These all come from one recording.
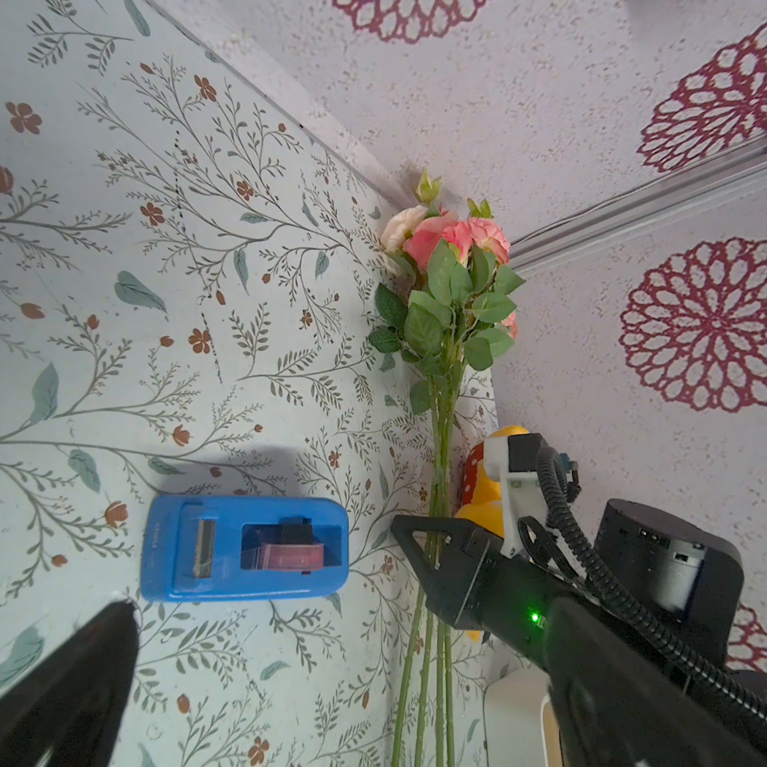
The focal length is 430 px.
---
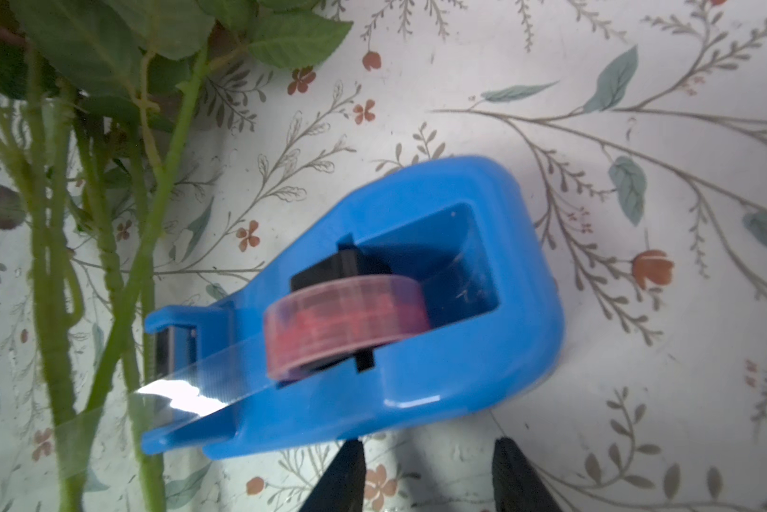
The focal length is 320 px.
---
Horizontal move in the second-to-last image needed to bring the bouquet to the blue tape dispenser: left.
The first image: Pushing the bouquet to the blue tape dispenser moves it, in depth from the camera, closer
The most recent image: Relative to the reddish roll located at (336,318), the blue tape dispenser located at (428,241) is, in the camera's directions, 2.3 centimeters to the right, 1.9 centimeters up and 1.3 centimeters forward.
